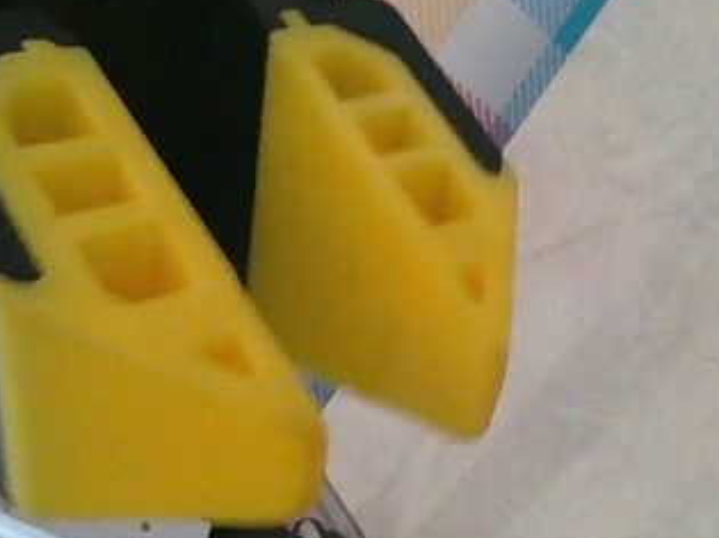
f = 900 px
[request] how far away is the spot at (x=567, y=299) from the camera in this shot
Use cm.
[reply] 60.8 centimetres
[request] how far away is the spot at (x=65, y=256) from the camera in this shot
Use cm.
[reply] 9.4 centimetres
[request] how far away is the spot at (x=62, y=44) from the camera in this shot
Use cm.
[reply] 11.5 centimetres
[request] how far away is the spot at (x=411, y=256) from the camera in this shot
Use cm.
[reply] 11.6 centimetres
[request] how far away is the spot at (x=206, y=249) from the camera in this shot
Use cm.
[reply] 10.2 centimetres
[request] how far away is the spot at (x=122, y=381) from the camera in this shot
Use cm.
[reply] 9.1 centimetres
